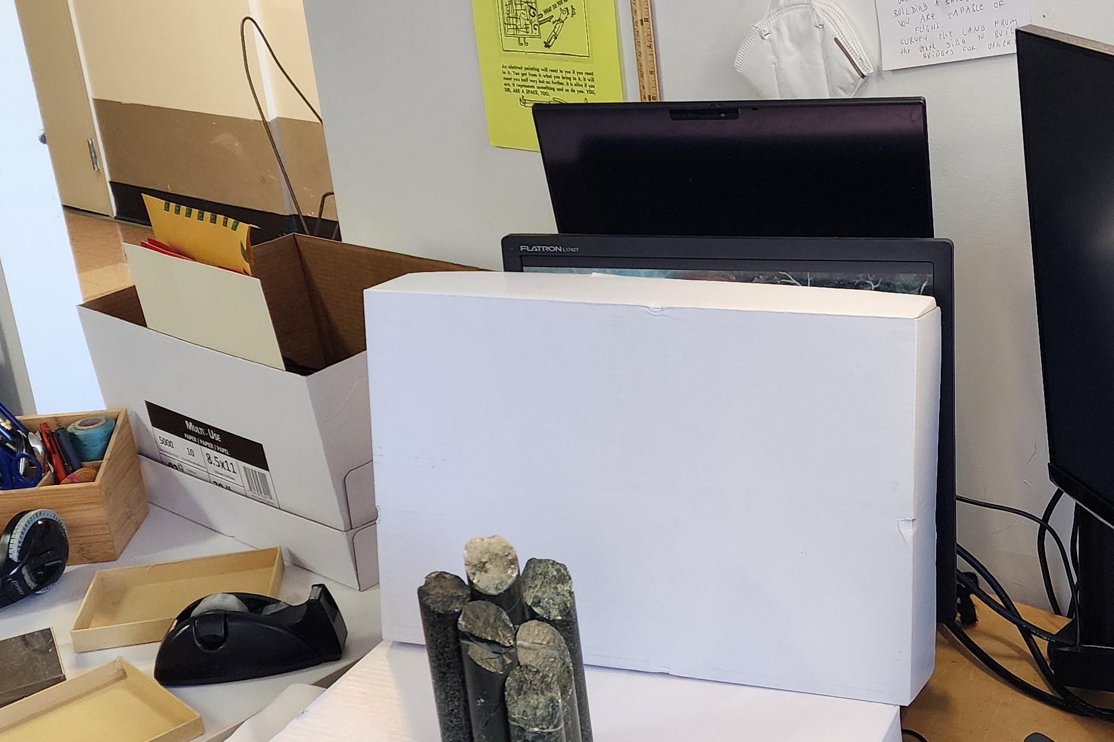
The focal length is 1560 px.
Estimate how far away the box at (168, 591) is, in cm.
150.9
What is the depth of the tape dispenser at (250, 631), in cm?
135.5
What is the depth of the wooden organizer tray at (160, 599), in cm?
150.9
